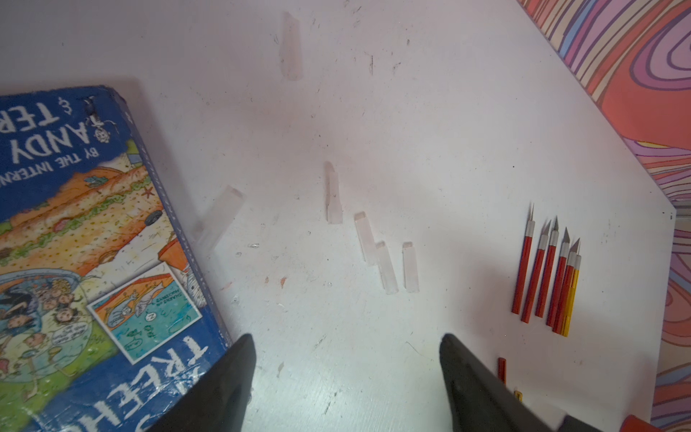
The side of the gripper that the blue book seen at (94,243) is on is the left.
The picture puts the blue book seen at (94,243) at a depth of 12 cm.
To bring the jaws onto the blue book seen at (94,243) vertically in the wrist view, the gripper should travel 2 cm up.
